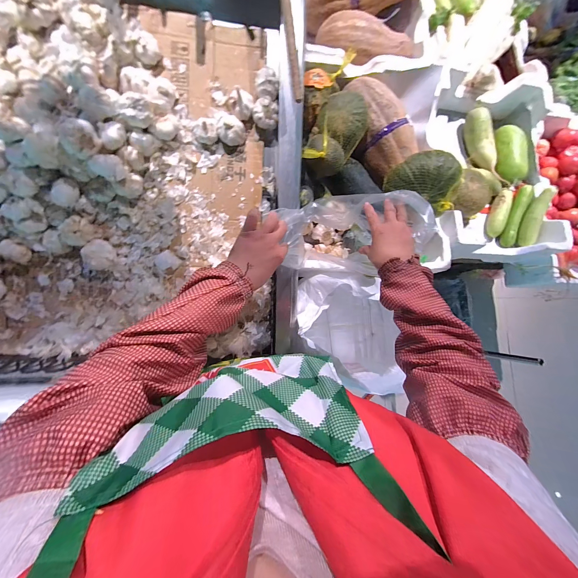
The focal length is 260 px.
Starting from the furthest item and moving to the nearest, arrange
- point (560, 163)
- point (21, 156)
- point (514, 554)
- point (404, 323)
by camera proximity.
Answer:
point (560, 163), point (21, 156), point (404, 323), point (514, 554)

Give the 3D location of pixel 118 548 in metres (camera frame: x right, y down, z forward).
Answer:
(-0.091, 0.138, 0.137)

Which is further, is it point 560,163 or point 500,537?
point 560,163

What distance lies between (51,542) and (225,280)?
0.258 metres

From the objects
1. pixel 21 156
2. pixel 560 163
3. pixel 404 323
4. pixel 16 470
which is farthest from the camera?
pixel 560 163

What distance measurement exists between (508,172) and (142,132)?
3.541 ft

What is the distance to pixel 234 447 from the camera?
194 millimetres

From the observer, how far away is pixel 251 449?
7.58 inches

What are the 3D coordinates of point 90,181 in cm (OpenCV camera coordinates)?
(-40.7, -22.1, 52.7)

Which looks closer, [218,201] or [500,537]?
[500,537]

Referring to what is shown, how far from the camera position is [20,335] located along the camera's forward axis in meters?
0.568

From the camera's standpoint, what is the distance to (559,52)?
3.591 ft

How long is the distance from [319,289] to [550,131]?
3.660 feet

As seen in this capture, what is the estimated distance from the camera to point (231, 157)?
59.5 centimetres

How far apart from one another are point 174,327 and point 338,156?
1.835ft

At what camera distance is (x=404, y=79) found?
2.488ft

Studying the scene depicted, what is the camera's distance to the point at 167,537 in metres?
0.144

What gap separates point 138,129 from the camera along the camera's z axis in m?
0.523

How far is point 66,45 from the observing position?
494 millimetres

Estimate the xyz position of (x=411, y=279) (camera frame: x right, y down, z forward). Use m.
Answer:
(0.189, -0.014, 0.399)

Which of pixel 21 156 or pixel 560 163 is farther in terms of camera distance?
pixel 560 163

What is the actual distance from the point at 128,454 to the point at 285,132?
23.49 inches

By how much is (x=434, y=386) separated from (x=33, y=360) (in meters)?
0.742
